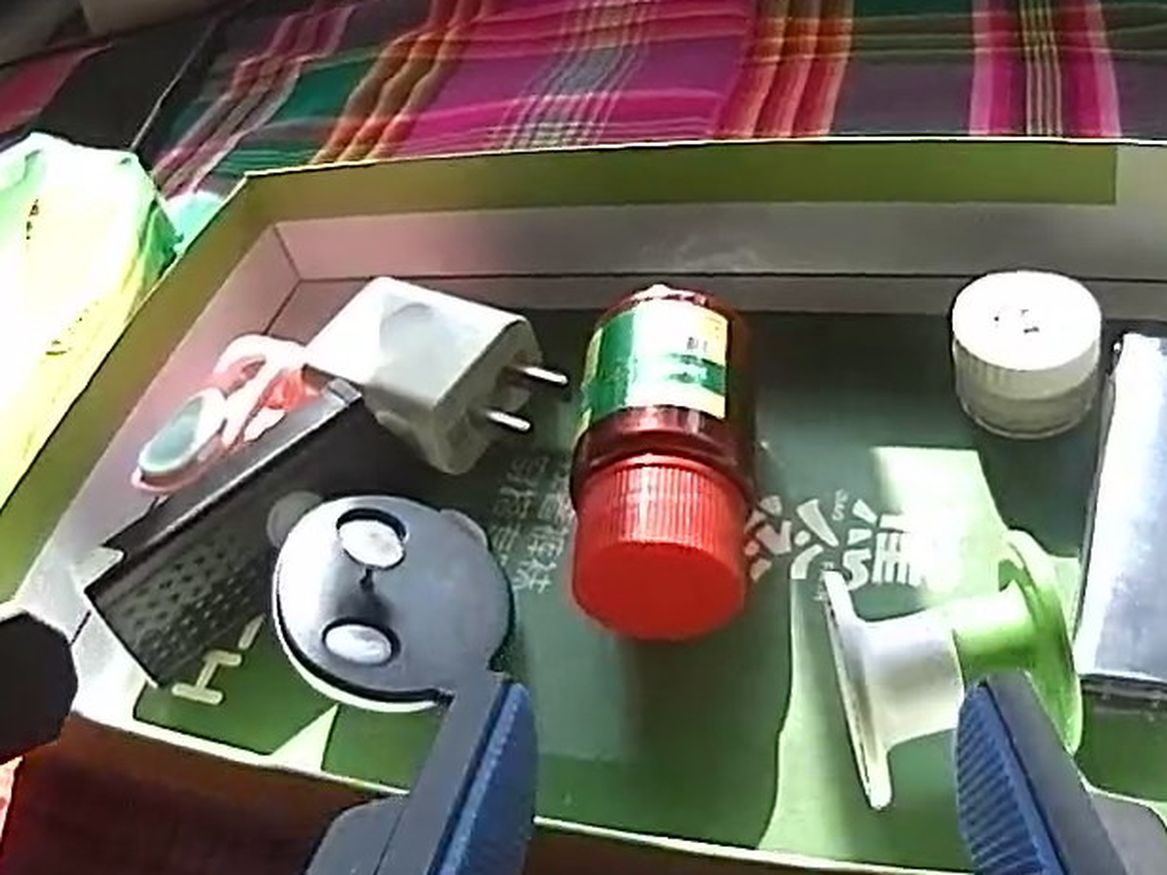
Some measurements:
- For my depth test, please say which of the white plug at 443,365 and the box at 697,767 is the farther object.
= white plug
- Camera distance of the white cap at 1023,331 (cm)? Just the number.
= 20.5
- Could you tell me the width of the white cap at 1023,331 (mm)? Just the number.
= 27
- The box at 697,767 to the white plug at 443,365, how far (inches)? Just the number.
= 3.8
